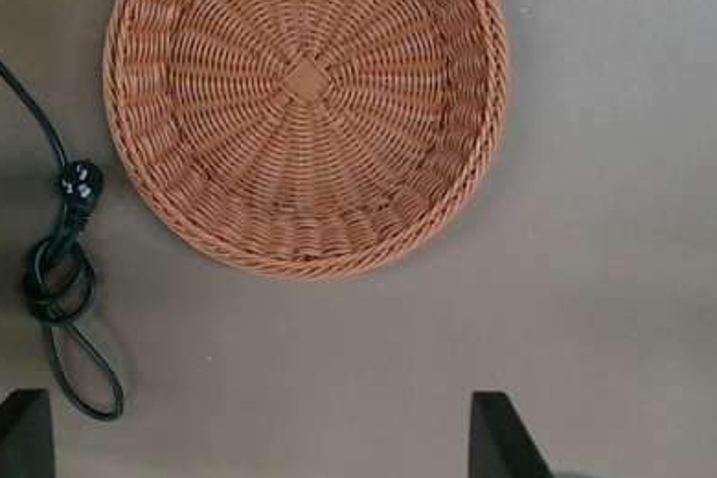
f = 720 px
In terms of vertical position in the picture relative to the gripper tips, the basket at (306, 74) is further up.
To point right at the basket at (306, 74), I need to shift 4mm to the right and 64mm up.
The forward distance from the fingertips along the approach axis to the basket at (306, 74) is 403mm.
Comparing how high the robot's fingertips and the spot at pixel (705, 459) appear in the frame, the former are higher.
